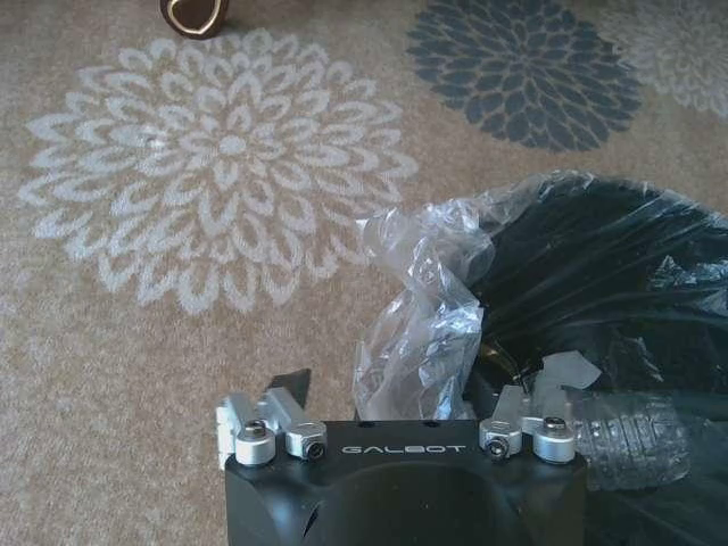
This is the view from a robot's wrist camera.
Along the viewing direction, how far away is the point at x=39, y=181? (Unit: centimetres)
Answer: 48.8 centimeters
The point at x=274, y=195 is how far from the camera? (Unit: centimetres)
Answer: 52.3 centimeters
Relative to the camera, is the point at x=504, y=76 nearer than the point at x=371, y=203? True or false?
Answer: false
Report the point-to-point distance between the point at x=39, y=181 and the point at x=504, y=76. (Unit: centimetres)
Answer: 63.4 centimeters
